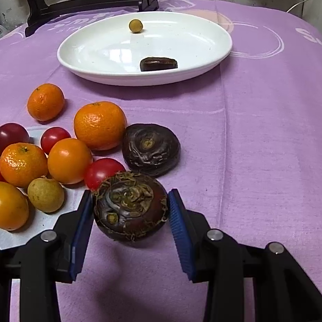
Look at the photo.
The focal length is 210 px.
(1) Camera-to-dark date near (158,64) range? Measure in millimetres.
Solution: 212
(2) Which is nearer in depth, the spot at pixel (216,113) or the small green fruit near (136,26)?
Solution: spot at pixel (216,113)
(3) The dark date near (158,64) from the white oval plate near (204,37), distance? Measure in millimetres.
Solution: 147
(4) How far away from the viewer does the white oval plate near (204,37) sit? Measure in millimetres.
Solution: 297
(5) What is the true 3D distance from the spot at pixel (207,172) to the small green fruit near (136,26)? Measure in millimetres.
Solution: 294
